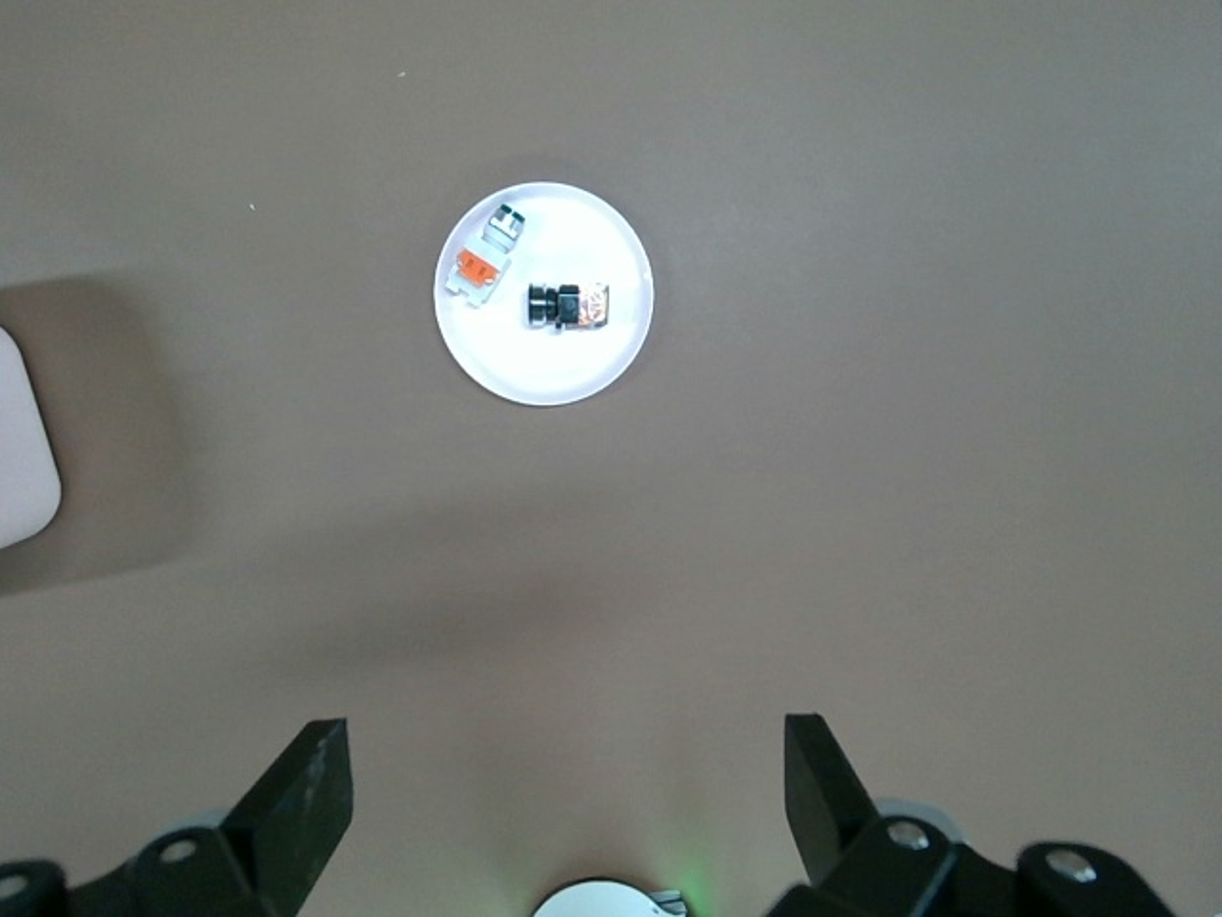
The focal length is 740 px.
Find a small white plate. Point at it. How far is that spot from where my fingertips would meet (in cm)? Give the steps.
Where the fingertips would meet: at (566, 730), depth ≈ 16.4 cm
Small white plate: at (575, 239), depth ≈ 63.0 cm
Ahead = object depth - fingertip depth = 63.0 - 16.4 = 46.6 cm
Right of the fingertips ≈ -2.3 cm
Down from the fingertips ≈ -24.9 cm
Straight-line distance = √(ahead² + right² + down²) = √(46.6² + (-2.3)² + (-24.9)²) = 52.9 cm
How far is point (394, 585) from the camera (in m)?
0.668
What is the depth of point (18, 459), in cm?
58.9
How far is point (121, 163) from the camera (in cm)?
61.0
